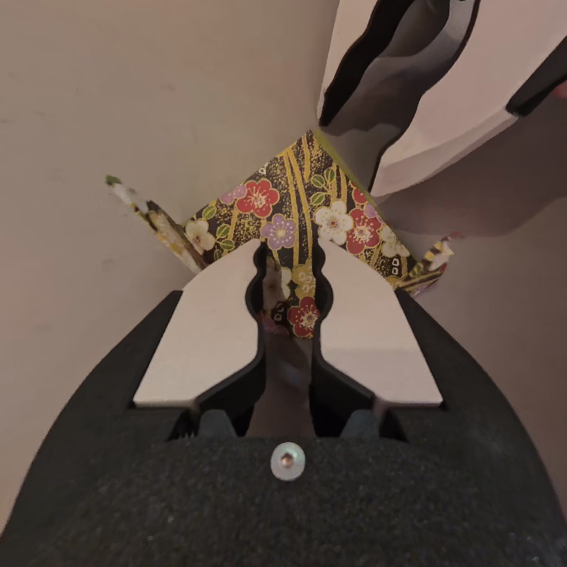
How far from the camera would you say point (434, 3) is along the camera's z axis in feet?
0.466

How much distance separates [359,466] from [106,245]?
0.508 feet

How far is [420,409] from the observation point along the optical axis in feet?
0.205

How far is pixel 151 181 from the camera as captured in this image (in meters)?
0.150

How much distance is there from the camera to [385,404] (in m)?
0.063

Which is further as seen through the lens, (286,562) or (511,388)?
(511,388)

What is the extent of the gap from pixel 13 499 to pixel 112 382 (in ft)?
0.490

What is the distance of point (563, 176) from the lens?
5.47 inches

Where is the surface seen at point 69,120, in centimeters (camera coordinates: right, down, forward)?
(-11.6, -8.9, 15.2)

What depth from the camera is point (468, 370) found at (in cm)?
6.9

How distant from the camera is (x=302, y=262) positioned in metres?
0.146

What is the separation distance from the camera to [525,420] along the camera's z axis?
14.1cm

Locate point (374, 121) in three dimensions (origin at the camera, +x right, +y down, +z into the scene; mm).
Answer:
(48, -87, 144)

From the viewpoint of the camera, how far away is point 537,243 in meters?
0.140

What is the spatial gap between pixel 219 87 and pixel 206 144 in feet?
0.107

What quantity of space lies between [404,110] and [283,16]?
8.5 cm

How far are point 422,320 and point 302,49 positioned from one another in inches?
6.12

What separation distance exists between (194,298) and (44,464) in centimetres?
4.8

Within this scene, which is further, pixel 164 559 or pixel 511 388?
pixel 511 388

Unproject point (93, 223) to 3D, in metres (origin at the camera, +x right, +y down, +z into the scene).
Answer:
(-0.100, -0.033, 0.151)
